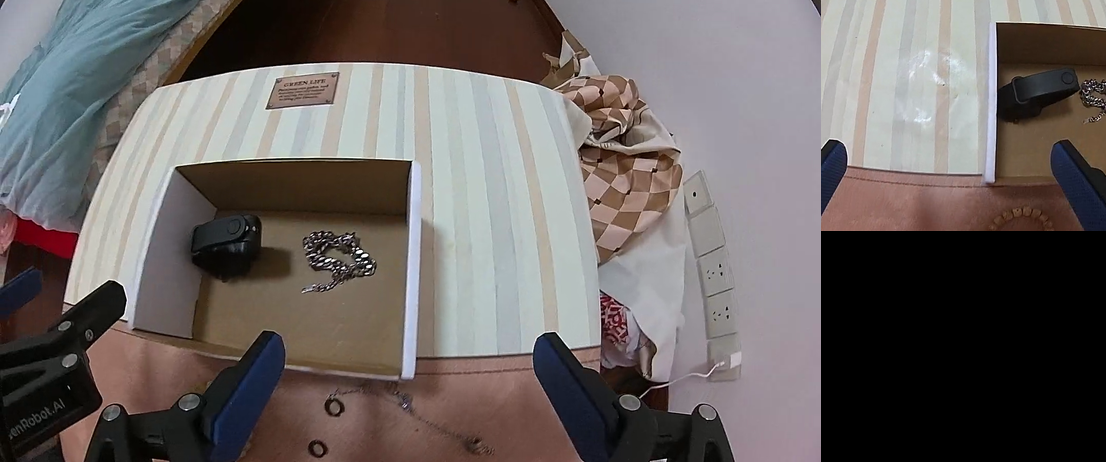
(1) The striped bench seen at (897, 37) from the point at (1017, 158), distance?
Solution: 180 mm
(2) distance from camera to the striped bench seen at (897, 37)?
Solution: 259 mm
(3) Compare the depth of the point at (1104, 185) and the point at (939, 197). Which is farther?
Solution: The point at (939, 197)
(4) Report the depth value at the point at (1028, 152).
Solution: 228 mm
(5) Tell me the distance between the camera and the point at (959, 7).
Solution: 267 mm
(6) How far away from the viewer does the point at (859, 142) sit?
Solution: 233 mm
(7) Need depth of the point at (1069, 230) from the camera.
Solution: 210 mm
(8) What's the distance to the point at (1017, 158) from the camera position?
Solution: 227 mm
